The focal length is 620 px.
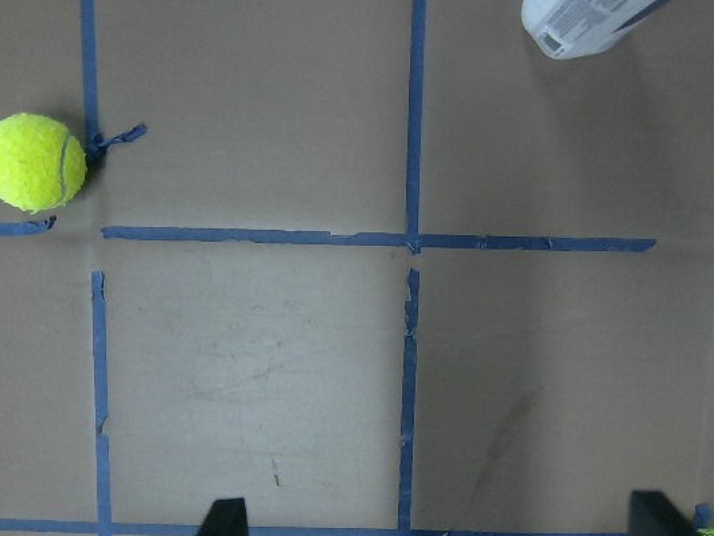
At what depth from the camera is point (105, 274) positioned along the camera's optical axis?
485 millimetres

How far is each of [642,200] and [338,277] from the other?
23.7 cm

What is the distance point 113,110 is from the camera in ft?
1.544

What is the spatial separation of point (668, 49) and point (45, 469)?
57.8 centimetres

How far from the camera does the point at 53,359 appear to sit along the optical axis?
1.619 feet

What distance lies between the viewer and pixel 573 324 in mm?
473

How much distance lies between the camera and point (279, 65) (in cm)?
46.2

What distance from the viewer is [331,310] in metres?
0.480

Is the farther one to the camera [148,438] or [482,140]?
[148,438]

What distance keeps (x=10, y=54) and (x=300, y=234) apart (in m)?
0.247

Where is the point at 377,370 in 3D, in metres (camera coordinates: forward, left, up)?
(0.484, -0.016, -0.080)

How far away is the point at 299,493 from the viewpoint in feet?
1.632

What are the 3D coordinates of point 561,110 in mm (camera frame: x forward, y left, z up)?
(457, -151, 117)

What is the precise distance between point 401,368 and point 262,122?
0.702ft

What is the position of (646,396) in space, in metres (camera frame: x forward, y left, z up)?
(0.477, -0.228, -0.102)

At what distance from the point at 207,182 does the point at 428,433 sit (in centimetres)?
25.8

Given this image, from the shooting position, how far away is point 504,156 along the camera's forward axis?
46.2cm

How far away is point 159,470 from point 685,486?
0.422m

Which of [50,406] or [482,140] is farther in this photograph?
[50,406]

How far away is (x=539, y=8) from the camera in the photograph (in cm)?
40.5

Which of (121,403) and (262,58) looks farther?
(121,403)
